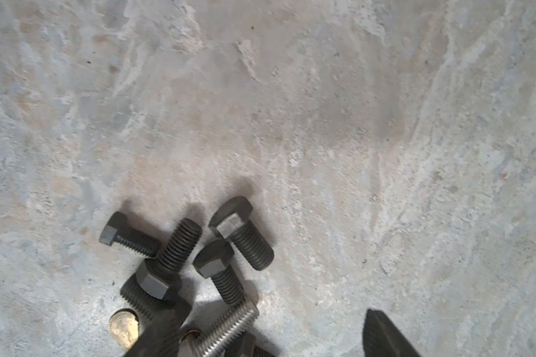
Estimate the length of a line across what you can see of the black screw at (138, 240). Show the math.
Actual size ≈ 3.2 cm
Edge pixels: (106, 225), (158, 250)
Apparent size = sqrt((158 - 106)^2 + (250 - 225)^2) = 58 px
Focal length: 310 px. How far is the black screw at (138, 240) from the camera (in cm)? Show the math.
Depth = focal length * actual size / apparent size = 310 * 3.2 / 58 = 17.1 cm
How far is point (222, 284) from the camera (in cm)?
18.1
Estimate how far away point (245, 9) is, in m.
0.181
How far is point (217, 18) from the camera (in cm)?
18.1
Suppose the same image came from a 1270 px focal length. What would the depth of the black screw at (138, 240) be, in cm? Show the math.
Depth = focal length * actual size / apparent size = 1270 * 3.2 / 58 = 70.1 cm
